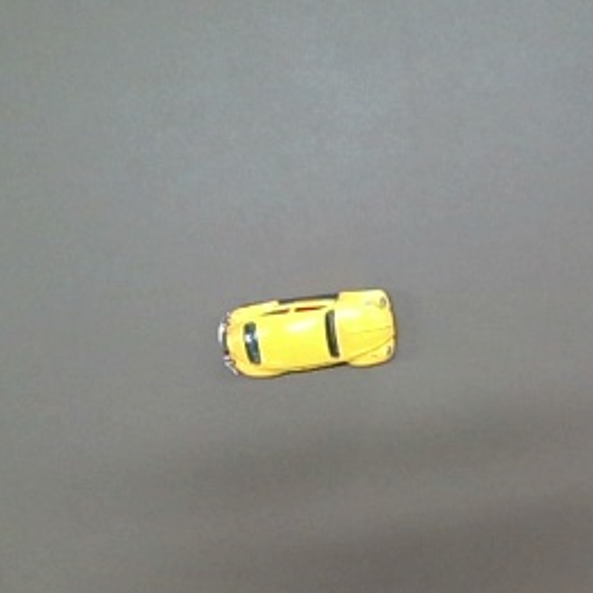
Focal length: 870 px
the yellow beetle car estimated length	108mm
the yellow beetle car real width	45mm
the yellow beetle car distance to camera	533mm
